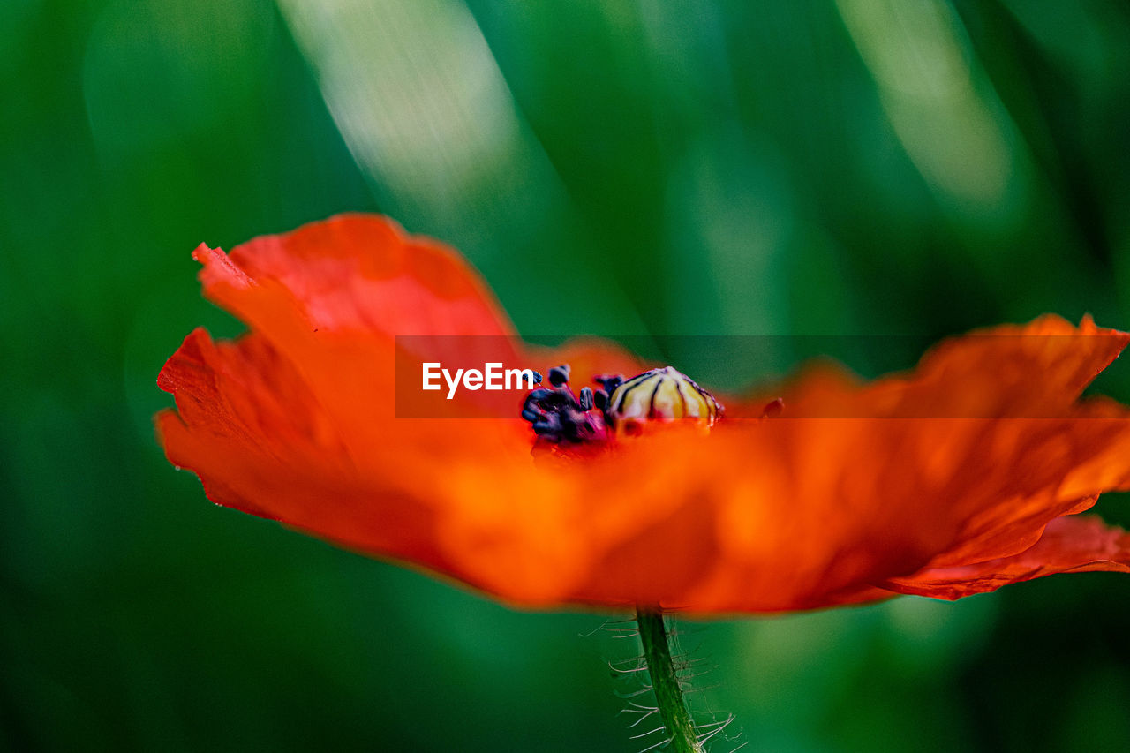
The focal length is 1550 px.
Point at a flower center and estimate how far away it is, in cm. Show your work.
Pixel: (614, 405)
Endpoints: (523, 414), (717, 401)
Size in the image = √((717 - 523)² + (414 - 401)²) = 194 px
Physical size ≈ 1.4 cm
Depth = focal length × physical size / size in the image = 1550 × 1.4 / 194 = 11.2 cm
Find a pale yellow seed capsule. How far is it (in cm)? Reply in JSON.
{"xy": [660, 401], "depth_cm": 11.0}
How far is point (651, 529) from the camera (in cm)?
8.5
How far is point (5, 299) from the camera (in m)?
0.17
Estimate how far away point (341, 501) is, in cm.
8.9
